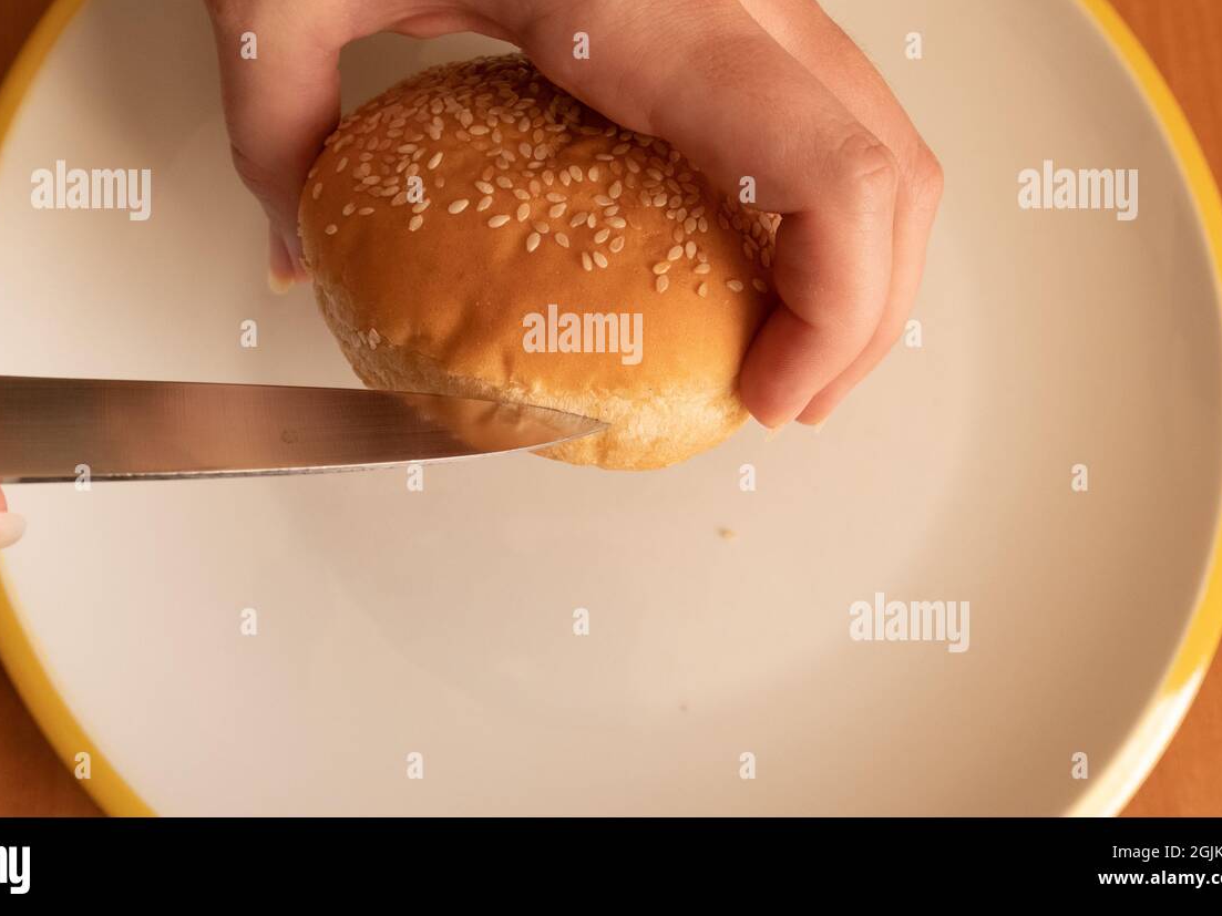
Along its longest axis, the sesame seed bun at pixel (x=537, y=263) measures 7.8 cm.
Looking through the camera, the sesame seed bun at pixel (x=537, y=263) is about 23.3 cm away.
